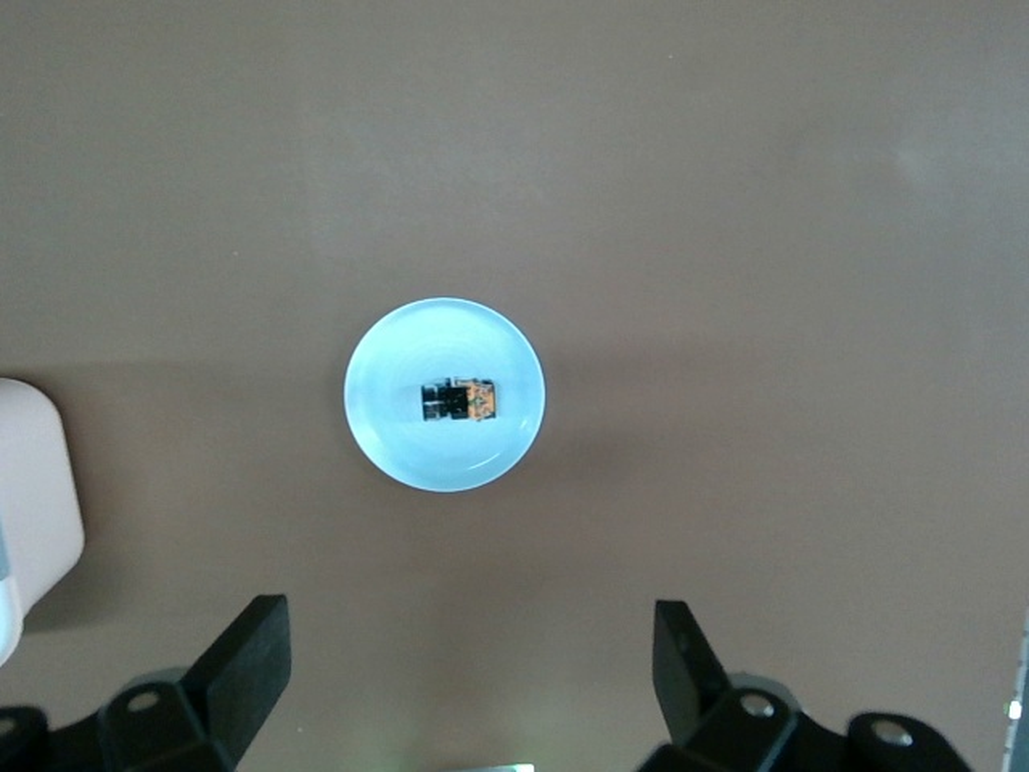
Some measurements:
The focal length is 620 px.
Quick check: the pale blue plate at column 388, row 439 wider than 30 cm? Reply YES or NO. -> NO
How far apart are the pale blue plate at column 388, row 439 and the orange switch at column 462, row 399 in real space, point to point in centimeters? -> 8.5
